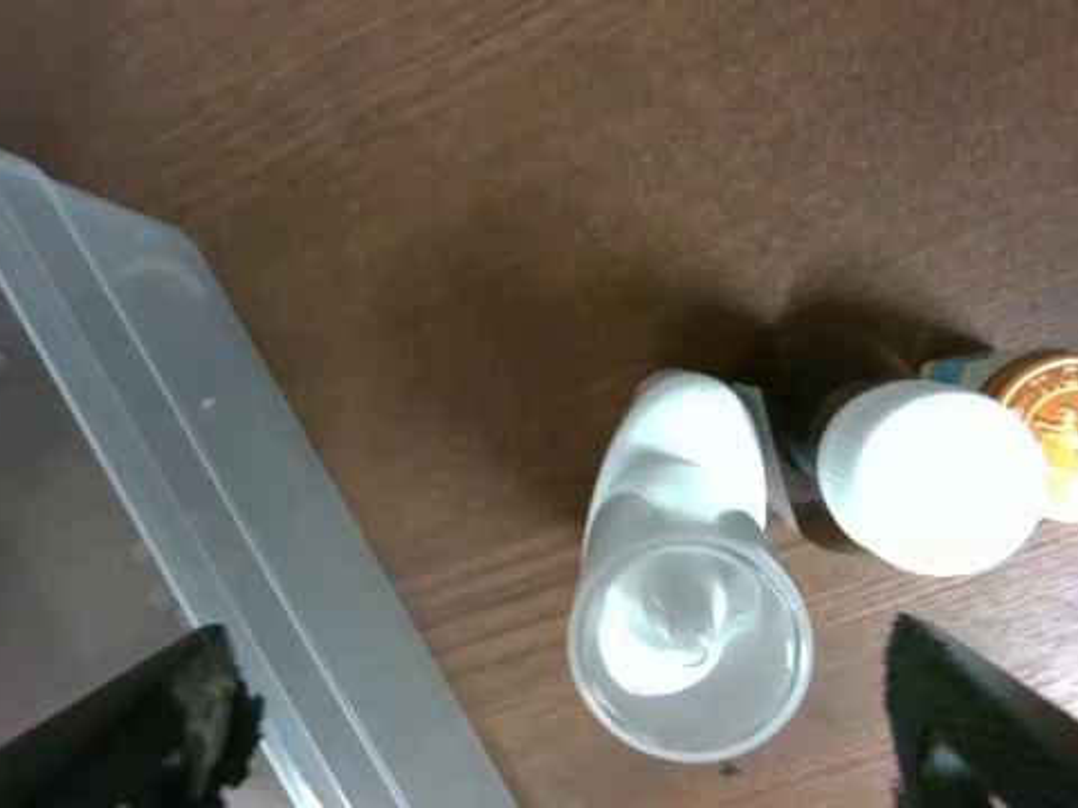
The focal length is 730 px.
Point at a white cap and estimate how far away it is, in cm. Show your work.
Location: (930, 458)
Opposite edges: (901, 565), (960, 389)
Apparent span = sqrt((960 - 901)^2 + (565 - 389)^2) = 186 px
Physical span: about 2.9 cm
Distance = focal length * physical span / apparent span = 730 * 2.9 / 186 = 11.4 cm
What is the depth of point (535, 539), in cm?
23.4
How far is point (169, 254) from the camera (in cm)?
22.2
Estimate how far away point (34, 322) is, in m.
0.144
